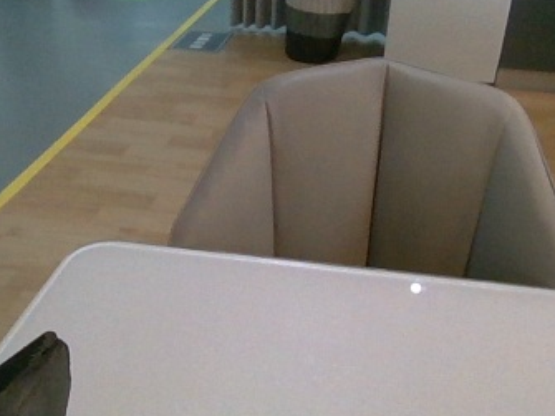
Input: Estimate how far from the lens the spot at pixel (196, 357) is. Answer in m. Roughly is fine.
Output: The spot at pixel (196, 357) is at a depth of 0.62 meters.
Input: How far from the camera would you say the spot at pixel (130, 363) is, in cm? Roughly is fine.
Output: The spot at pixel (130, 363) sits 61 centimeters from the camera.
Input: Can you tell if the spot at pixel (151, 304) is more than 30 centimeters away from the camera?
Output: Yes
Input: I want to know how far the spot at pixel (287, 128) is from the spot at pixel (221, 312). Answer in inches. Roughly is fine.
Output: The estimated distance from the spot at pixel (221, 312) to the spot at pixel (287, 128) is 10 inches.
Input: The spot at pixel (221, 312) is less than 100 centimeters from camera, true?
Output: Yes
